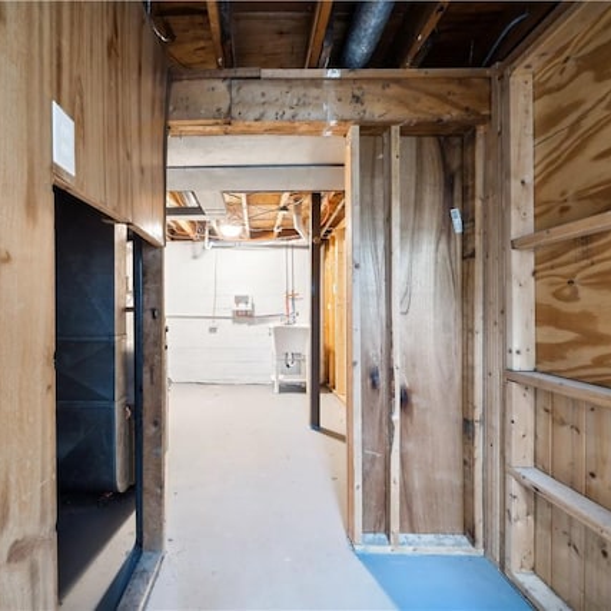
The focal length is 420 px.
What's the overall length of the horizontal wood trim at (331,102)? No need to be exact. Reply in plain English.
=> 153 cm end to end.
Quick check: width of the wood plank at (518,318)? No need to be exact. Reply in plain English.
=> That'd be about 10 cm.
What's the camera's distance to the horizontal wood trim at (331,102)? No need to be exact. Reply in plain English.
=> Maybe 204 cm.
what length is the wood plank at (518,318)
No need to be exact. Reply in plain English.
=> Best guess, 221 cm.
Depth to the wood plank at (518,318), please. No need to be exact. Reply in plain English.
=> I'd estimate 189 cm.
